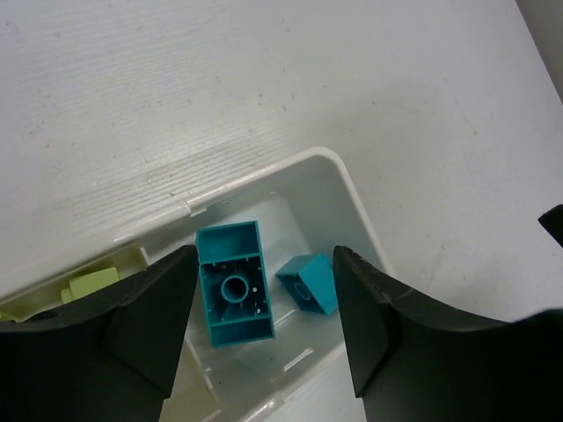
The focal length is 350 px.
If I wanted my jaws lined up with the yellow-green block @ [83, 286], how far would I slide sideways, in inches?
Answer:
left 3 in
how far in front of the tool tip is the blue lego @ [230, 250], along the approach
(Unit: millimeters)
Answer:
approximately 17 mm
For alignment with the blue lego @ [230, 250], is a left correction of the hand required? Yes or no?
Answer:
yes
